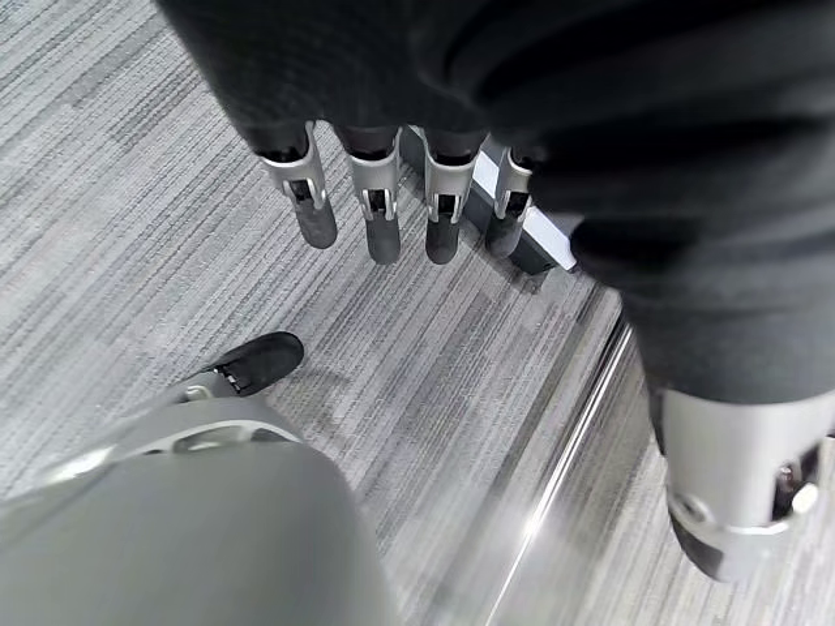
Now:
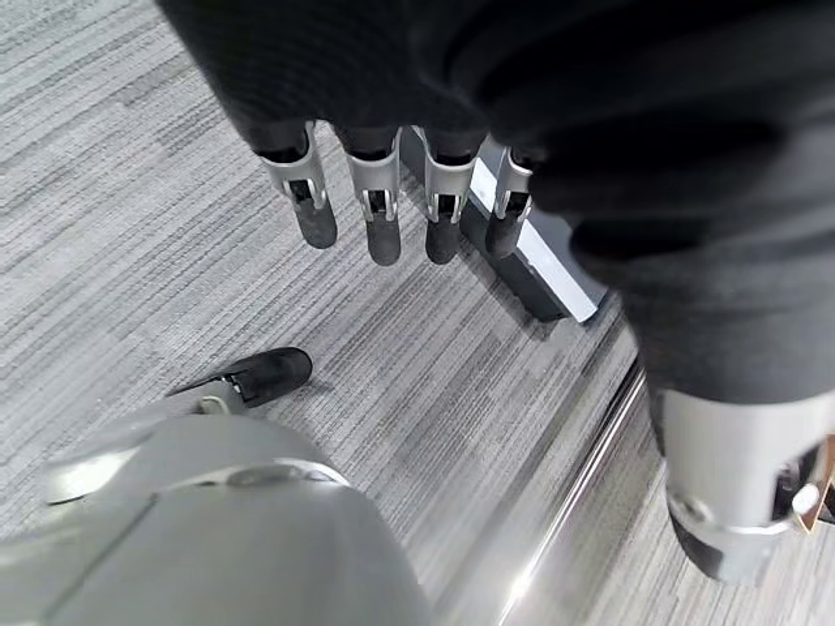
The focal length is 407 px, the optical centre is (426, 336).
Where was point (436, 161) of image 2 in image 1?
on the gripper
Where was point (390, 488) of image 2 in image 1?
[397, 456]
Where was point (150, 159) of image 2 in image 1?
[108, 158]
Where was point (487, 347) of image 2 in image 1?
[478, 307]
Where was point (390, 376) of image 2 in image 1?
[383, 348]
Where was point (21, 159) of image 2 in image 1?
out of view
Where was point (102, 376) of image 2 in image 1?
[97, 382]
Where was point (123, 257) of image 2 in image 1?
[97, 262]
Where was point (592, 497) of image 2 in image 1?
[598, 440]
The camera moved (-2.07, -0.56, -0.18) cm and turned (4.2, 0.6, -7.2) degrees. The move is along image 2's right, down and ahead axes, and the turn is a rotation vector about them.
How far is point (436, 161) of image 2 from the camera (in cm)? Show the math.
Same point in image 1: it moves with the camera, so can't triangulate
Depth by eye ≈ 13.8 cm
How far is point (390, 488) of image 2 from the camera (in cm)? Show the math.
Same point in image 1: (397, 456)
Lens distortion: small
Without the rotation = (397, 456) rotated by (-4.2, -0.6, 7.2) degrees = (375, 484)
Disparity in x = 375 - 390 = -15 px
Pixels from centre = 375 - 426 = -51 px
Depth = (focal length * move right - pixels from centre * move ahead) / disparity = (407 * (-2.07) - (-51) * (-0.18)) / (-15) = (-842.49 - 9.18) / (-15) = -851.67 / (-15) = 56.8 cm
